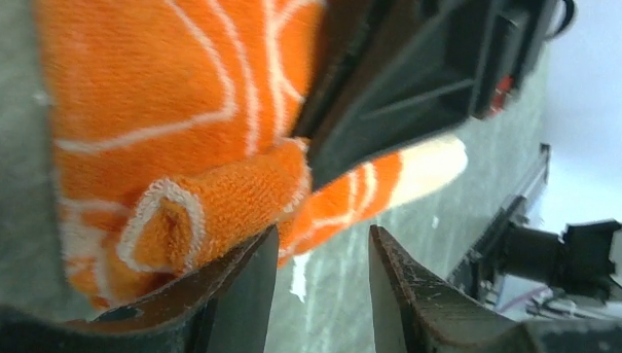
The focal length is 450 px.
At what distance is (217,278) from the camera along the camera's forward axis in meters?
0.097

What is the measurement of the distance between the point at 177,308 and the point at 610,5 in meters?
0.755

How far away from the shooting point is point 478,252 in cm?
47.1

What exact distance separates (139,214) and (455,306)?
3.36 inches

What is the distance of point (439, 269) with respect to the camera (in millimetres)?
390

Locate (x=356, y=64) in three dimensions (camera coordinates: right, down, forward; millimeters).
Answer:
(17, -40, 160)

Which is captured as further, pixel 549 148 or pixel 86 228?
pixel 549 148

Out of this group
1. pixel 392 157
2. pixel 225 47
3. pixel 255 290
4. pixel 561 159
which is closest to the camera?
pixel 255 290

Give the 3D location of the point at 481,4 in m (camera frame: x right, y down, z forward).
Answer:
(0.057, -0.057, 0.145)

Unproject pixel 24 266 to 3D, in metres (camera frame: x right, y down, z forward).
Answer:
(-0.078, 0.024, 0.125)

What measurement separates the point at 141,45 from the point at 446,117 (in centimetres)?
12.1

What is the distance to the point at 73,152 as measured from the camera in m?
0.119

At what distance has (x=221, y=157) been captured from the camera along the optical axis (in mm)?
148

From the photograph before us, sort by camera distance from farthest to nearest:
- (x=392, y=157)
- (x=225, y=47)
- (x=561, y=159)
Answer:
(x=561, y=159), (x=392, y=157), (x=225, y=47)

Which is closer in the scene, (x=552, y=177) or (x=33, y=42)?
(x=33, y=42)

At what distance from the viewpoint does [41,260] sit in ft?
0.420

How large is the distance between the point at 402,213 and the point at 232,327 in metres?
0.236

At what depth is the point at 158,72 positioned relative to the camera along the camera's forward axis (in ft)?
0.411

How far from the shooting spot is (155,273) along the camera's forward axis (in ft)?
0.417

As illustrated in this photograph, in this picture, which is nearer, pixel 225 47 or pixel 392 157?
pixel 225 47

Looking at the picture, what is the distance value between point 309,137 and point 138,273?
0.253 feet

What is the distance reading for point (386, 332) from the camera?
0.093 metres

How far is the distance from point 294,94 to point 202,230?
6.7cm
